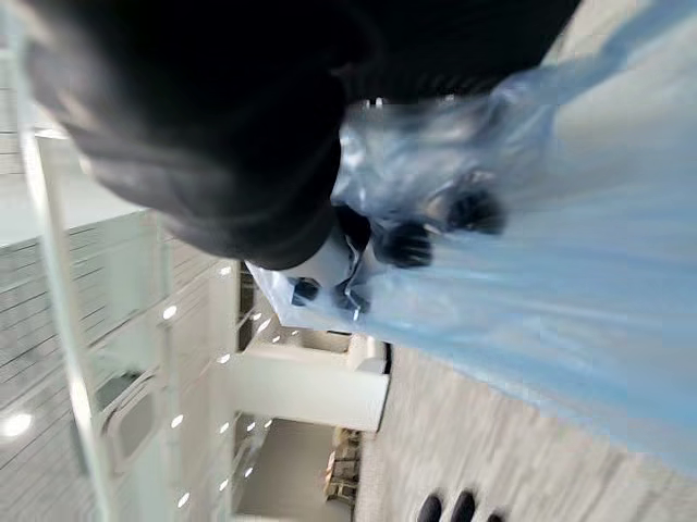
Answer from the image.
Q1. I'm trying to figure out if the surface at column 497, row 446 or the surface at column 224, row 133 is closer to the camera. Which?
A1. surface at column 224, row 133

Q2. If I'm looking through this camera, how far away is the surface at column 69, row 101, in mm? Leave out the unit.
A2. 65

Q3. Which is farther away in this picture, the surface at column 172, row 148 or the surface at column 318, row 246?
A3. surface at column 318, row 246

